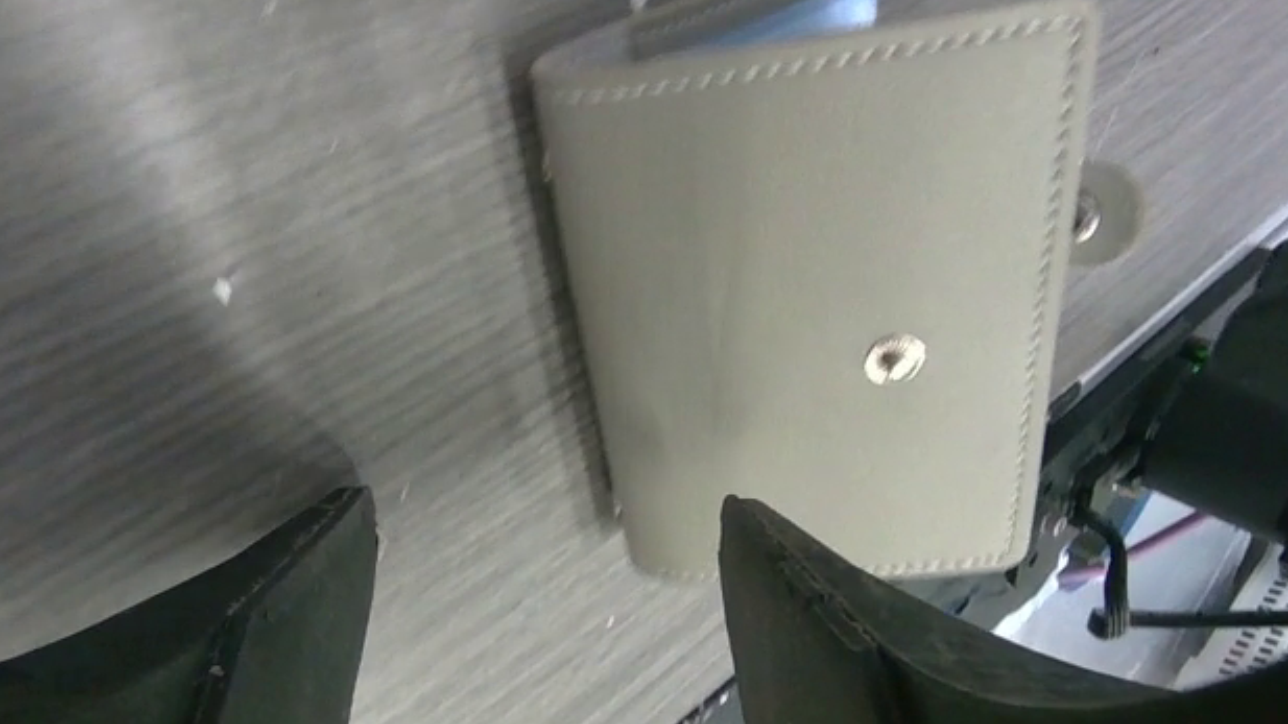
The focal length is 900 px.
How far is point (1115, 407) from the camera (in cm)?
35.0
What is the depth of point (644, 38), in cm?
14.9
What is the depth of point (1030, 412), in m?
0.148
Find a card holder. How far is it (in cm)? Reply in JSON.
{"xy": [815, 184], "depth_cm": 13.0}
